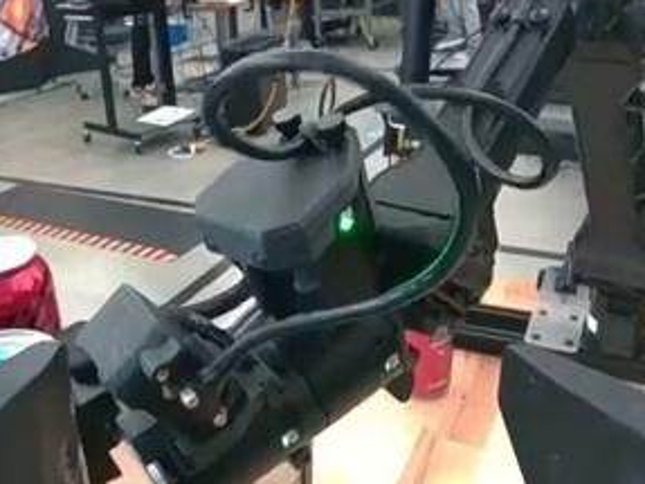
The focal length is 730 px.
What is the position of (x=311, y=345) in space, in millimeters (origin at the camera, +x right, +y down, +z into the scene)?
(-6, 44, 314)

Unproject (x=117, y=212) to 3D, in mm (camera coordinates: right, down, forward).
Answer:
(-1010, -143, 3483)

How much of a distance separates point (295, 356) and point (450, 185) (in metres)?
0.120

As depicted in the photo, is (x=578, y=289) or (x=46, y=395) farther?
(x=578, y=289)

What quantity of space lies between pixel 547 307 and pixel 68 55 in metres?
5.858

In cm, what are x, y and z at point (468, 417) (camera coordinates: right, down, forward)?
(12.9, 16.0, 68.4)

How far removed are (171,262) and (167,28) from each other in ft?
7.275

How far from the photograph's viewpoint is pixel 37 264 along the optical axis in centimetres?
37.8

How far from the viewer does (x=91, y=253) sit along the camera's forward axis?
9.984 feet

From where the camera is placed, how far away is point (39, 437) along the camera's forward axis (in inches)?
3.43

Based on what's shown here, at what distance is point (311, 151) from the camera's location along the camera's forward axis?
30.5cm

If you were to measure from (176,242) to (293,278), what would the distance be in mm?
2944

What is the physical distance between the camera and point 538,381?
9.9 centimetres

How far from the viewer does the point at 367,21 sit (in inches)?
220.55

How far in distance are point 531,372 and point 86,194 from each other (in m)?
3.841

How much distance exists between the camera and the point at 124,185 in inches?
149.65

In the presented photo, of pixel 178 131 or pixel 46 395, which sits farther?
pixel 178 131

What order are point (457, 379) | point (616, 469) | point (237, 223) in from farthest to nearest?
1. point (457, 379)
2. point (237, 223)
3. point (616, 469)

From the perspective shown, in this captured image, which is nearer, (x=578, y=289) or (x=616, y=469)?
(x=616, y=469)

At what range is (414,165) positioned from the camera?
388 mm

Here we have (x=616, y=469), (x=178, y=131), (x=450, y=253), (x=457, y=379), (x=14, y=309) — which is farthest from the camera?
(x=178, y=131)

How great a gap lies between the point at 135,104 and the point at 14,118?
975 mm

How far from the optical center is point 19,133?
4804mm
